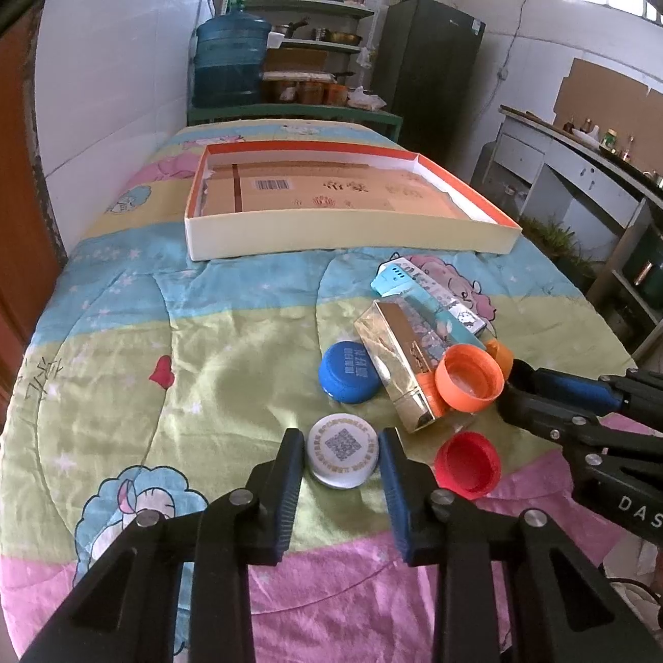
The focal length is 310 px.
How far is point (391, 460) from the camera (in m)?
0.097
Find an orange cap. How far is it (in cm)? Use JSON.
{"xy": [469, 378], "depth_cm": 13.4}
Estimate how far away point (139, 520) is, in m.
0.059
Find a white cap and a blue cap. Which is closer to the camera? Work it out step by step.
White cap: pixel (341, 445), depth ≈ 11.5 cm
Blue cap: pixel (347, 376), depth ≈ 14.0 cm
Depths: 11.5 < 14.0
Answer: white cap
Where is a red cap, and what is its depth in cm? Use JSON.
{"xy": [466, 463], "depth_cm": 12.5}
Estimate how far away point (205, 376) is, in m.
0.138
